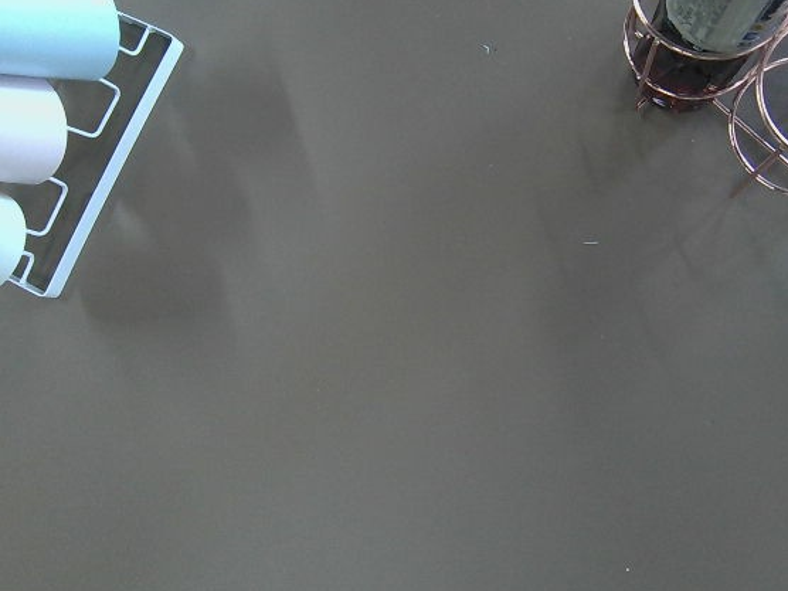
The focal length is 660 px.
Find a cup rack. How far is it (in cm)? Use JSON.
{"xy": [108, 109], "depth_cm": 52.2}
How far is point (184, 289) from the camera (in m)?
0.500
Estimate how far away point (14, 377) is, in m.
0.513
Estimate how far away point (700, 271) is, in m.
0.443
